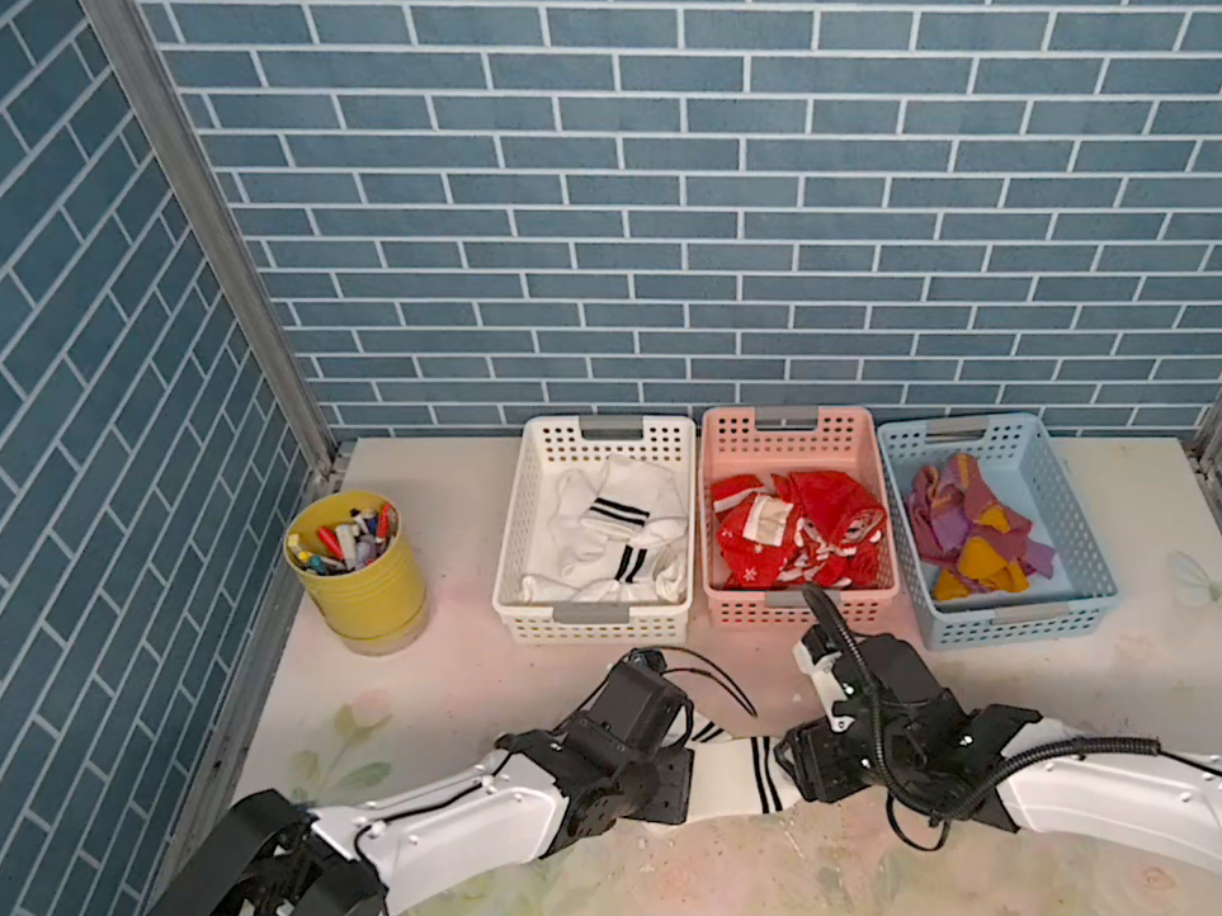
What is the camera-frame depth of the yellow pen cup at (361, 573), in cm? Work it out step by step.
Edge pixels: (322, 495), (400, 651)
Physical size ≈ 18.2 cm
Size in pixels = √((400 - 322)² + (651 - 495)²) = 174 px
Focal length ≈ 930 px
Depth = focal length · physical size / size in pixels = 930 · 18.2 / 174 = 97.3 cm
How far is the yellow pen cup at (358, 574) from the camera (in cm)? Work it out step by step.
Edge pixels: (312, 597), (405, 550)
Physical size ≈ 10.7 cm
Size in pixels = √((405 - 312)² + (597 - 550)²) = 104 px
Depth = focal length · physical size / size in pixels = 930 · 10.7 / 104 = 95.7 cm
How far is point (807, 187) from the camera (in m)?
0.981
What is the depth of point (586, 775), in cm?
65.5
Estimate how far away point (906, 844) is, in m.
0.759
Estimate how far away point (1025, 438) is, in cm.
117.9
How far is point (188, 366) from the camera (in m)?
0.979
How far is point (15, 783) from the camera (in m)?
0.733
